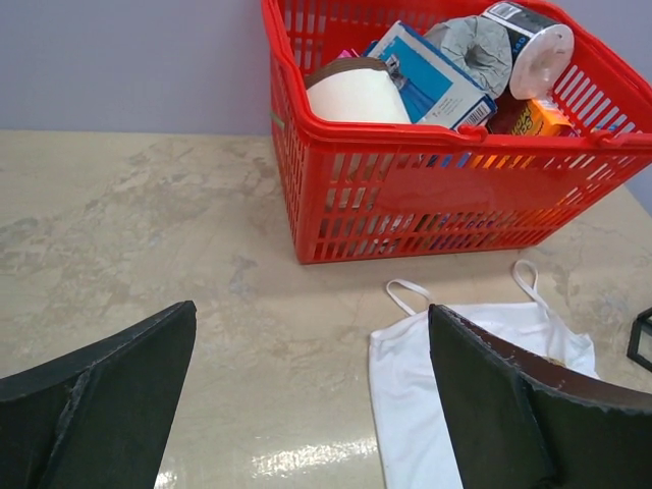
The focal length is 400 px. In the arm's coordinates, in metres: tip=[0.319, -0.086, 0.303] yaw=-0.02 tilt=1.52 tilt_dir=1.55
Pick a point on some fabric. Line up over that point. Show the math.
Fabric: pixel (418, 455)
Where the gripper would land: (266, 463)
Error right in the image ≈ 0.152 m
Error up in the image ≈ 0.012 m
Image right, in the arm's axes = (cos(yaw), sin(yaw)) = (cos(-0.02), sin(-0.02)) = (1.000, -0.020)
Image up, in the arm's axes = (-sin(yaw), cos(yaw)) = (0.020, 1.000)
Move = error right · image right + error up · image up = 0.152 · (1.000, -0.020) + 0.012 · (0.020, 1.000) = (0.152, 0.009) m
New position = tip + move = (0.319, -0.086) + (0.152, 0.009) = (0.471, -0.077) m
Length of the move = √(0.152² + 0.009²) = 0.152 m
Already lined up (within 0.02 m)? 0.152 ≥ 0.02, so no
